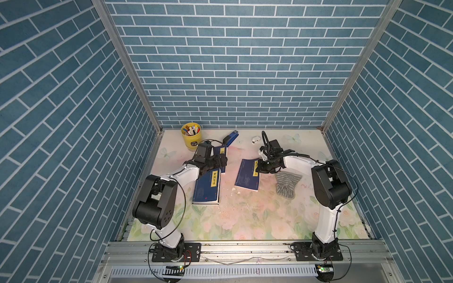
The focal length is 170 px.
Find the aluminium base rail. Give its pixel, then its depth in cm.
(255, 253), 76.8 cm
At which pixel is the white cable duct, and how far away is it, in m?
(285, 270), 0.716 m
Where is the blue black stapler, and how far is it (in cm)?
(228, 139), 112.2 cm
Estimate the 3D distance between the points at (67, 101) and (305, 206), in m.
1.075
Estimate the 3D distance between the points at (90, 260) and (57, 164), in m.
0.403
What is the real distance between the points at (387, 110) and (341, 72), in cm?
32.9
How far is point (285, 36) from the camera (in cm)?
81.1
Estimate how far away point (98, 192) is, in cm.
70.9
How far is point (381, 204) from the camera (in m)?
0.795
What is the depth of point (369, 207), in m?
0.868
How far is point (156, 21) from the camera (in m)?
0.765
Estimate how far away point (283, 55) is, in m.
0.876
